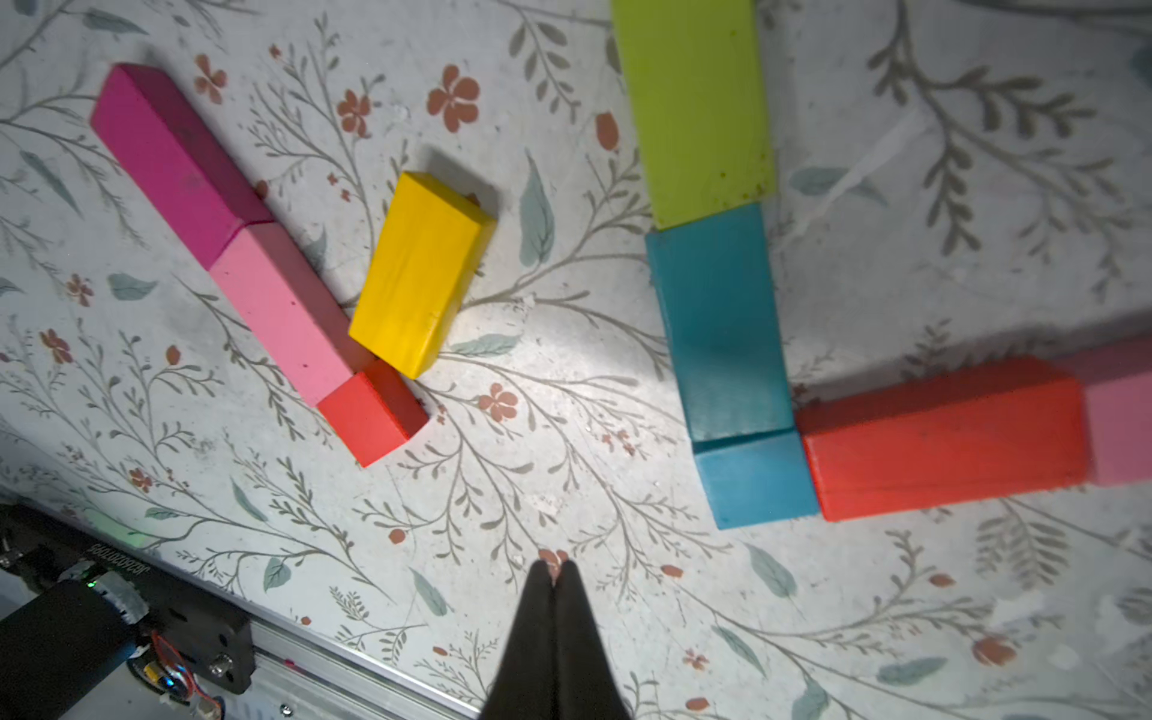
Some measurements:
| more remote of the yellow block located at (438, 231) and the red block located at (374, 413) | red block |
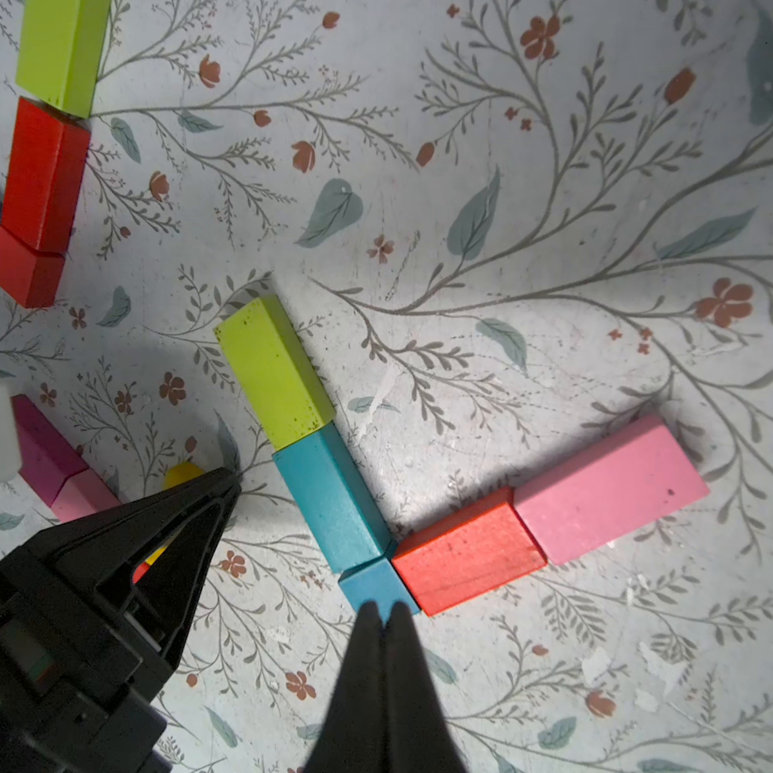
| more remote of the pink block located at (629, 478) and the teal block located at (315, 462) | teal block |
